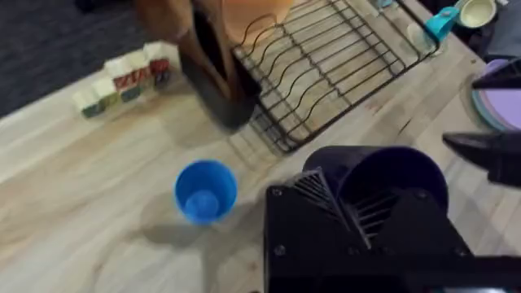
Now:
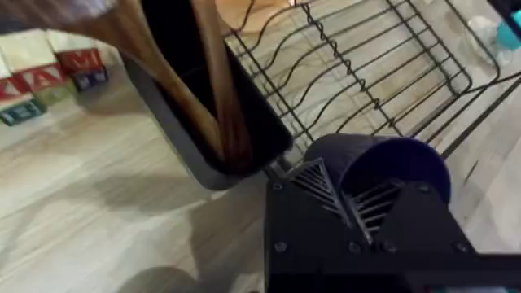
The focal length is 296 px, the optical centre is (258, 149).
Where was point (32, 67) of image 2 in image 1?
[139, 68]
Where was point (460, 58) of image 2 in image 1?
[398, 51]
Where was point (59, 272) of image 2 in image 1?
[154, 170]
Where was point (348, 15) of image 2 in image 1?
[314, 29]
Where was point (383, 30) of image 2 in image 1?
[338, 36]
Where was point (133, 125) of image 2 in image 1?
[184, 100]
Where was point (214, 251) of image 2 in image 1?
[232, 164]
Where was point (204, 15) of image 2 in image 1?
[219, 37]
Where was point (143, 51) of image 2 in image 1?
[196, 53]
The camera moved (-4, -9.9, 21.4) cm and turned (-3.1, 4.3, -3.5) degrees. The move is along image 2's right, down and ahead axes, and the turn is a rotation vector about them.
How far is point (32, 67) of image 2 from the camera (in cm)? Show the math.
Same point in image 1: (139, 68)
Lens distortion: small
With the camera's turn undone = (139, 68) rotated by (3.1, -4.3, 3.5) degrees = (116, 39)
Disparity in x = 116 - 32 = 84 px
Pixels from centre = 116 - 258 = -142 px
Depth = (focal length · move right - pixels from centre · move ahead) / disparity = (296 · (-4) - (-142) · 21.4) / 84 = (-1184 - (-3038.8)) / 84 = 1854.8 / 84 = 22.1 cm
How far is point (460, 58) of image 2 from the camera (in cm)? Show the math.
Same point in image 1: (398, 51)
Lens distortion: small
With the camera's turn undone = (398, 51) rotated by (3.1, -4.3, 3.5) degrees = (380, 44)
Disparity in x = 380 - 460 = -80 px
Pixels from centre = 380 - 258 = 122 px
Depth = (focal length · move right - pixels from centre · move ahead) / disparity = (296 · (-4) - 122 · 21.4) / (-80) = (-1184 - 2610.8) / (-80) = -3794.8 / (-80) = 47.4 cm
